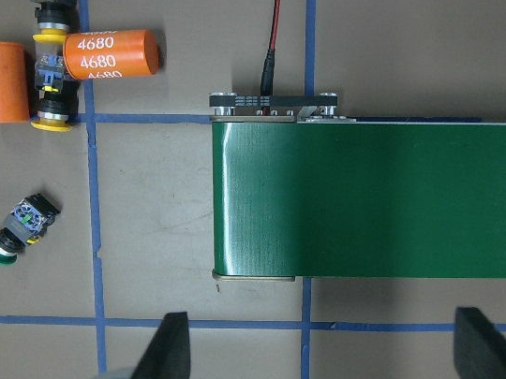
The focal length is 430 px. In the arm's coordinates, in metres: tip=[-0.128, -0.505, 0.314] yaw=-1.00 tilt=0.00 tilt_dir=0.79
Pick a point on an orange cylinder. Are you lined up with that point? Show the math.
Orange cylinder: at (112, 54)
Spot straight below the gripper: (300, 195)
Offset right in the picture ≈ -0.180 m
Offset up in the picture ≈ 0.138 m
Picture right, in the arm's axes = (cos(yaw), sin(yaw)) = (cos(-1.00), sin(-1.00)) = (0.540, -0.841)
Picture up, in the arm's axes = (-sin(yaw), cos(yaw)) = (0.841, 0.540)
Move = offset right × picture right + offset up × picture up = -0.180 × (0.540, -0.841) + 0.138 × (0.841, 0.540) = (0.019, 0.226) m
Target = tip + move = (-0.128, -0.505) + (0.019, 0.226) = (-0.109, -0.279) m
Distance to move = √(0.019² + 0.226²) = 0.227 m
Lined up (within 0.02 m)? 0.227 ≥ 0.02, so no
